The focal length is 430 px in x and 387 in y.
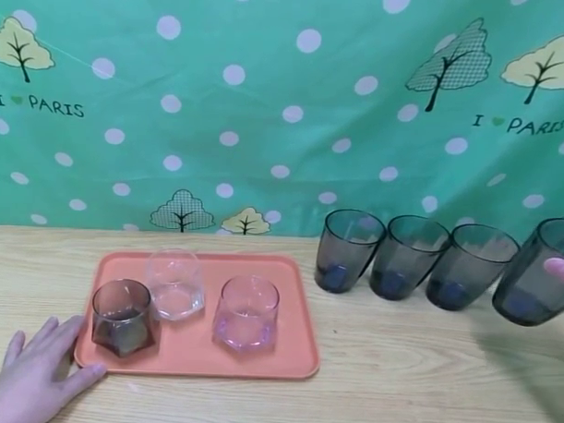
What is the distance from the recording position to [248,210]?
2.273ft

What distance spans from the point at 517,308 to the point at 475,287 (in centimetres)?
10.4

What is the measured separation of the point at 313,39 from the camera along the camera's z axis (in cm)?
50.6

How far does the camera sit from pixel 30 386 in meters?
0.390

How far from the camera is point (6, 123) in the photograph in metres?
0.513

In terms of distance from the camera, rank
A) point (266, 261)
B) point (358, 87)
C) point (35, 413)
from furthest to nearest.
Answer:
1. point (266, 261)
2. point (358, 87)
3. point (35, 413)

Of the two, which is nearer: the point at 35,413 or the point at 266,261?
the point at 35,413

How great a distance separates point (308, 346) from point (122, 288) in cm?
25.0

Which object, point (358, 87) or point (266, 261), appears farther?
point (266, 261)

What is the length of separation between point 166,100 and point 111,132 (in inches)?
3.47

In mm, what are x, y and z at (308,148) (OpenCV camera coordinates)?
(34, -96, 622)

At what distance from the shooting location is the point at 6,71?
465 mm

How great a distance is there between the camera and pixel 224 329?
54.8cm

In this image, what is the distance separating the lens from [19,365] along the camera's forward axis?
0.406 metres

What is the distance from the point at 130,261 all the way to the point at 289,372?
0.924ft

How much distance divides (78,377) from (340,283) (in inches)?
14.92

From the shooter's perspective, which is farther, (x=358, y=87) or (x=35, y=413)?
(x=358, y=87)

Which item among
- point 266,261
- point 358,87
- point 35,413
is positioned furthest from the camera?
point 266,261

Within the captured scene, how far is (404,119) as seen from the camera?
623mm

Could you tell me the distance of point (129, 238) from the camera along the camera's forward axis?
68.0 cm

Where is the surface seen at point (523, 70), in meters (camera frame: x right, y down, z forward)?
(0.281, -0.187, 0.607)

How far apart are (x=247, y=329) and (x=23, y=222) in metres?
0.428

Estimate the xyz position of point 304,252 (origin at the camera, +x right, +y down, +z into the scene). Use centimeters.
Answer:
(3.4, 7.3, 71.4)
